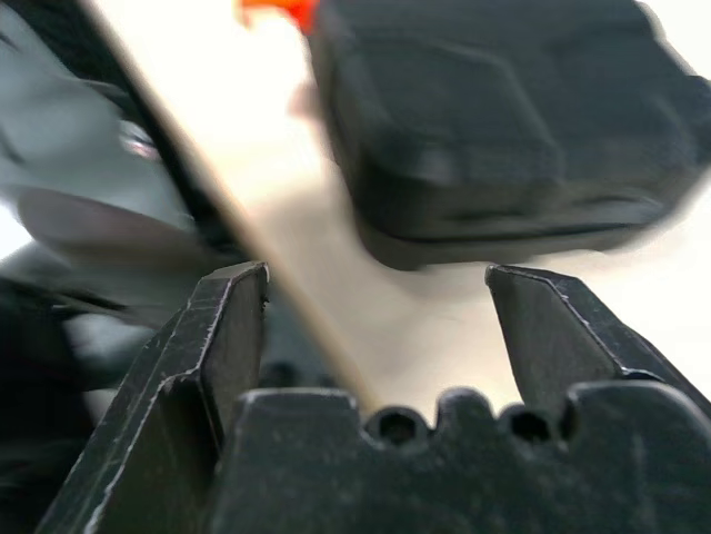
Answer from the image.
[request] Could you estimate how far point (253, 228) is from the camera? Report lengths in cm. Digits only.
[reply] 17.5
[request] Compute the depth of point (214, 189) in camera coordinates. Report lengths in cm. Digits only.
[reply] 18.4
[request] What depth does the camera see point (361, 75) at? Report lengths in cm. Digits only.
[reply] 14.3
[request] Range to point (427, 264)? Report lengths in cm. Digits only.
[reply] 16.5
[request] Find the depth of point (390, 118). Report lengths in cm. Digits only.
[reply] 13.3
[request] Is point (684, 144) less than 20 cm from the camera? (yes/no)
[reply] yes
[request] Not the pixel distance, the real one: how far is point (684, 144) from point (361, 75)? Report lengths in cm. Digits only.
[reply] 10.6
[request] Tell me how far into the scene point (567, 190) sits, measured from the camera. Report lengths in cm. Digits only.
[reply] 14.0
